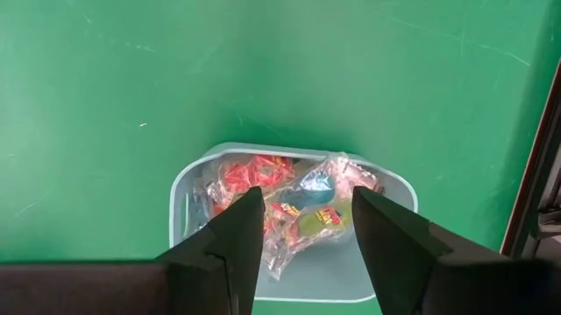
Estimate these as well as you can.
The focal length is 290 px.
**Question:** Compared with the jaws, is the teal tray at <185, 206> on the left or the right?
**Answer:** Left, as far as I can tell.

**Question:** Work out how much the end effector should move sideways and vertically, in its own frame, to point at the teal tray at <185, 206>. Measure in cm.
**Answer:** It's 7.4 centimeters left and 4.2 centimeters down.

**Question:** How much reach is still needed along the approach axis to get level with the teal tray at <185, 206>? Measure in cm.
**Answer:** Estimated 7.1 centimeters.

